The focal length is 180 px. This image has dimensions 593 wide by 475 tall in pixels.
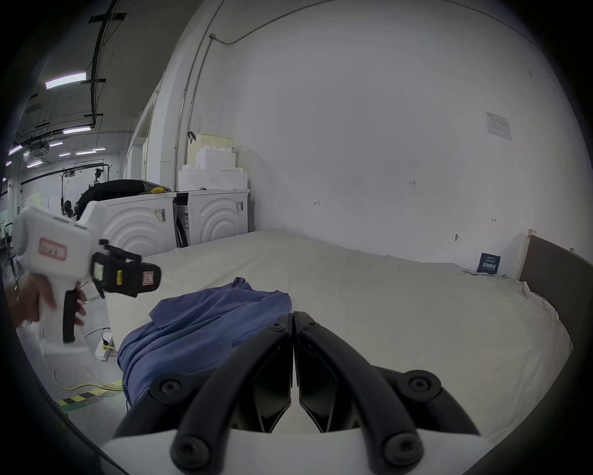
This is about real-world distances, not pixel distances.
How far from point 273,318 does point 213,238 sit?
3.244ft

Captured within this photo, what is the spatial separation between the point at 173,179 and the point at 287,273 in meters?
1.706

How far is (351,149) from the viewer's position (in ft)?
3.362

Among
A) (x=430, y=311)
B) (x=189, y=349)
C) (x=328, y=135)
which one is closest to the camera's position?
(x=189, y=349)

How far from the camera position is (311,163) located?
47.16 inches

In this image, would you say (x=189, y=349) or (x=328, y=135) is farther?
(x=328, y=135)

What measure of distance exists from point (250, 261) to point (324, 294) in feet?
1.245

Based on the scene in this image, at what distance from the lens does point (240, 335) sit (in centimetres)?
31.7

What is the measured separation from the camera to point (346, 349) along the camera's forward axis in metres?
0.064

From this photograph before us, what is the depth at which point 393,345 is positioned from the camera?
0.327m

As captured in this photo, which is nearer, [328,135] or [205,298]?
[205,298]

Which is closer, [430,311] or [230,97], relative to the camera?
[430,311]

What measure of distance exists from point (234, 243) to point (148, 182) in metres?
0.717

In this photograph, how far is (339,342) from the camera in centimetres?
6.9

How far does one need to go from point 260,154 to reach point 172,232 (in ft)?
3.218

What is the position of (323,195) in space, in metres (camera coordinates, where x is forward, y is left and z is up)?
(1.200, -0.187, 0.299)

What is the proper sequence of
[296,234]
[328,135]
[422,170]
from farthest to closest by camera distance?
[296,234], [328,135], [422,170]

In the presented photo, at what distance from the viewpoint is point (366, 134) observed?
951mm

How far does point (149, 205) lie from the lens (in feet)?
2.431

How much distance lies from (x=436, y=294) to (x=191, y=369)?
0.787 metres

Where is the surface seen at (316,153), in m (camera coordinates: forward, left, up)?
(1.160, -0.140, 0.601)

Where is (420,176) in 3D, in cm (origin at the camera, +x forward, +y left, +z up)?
(83.4, -73.6, 36.3)

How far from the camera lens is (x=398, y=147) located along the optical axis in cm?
86.6
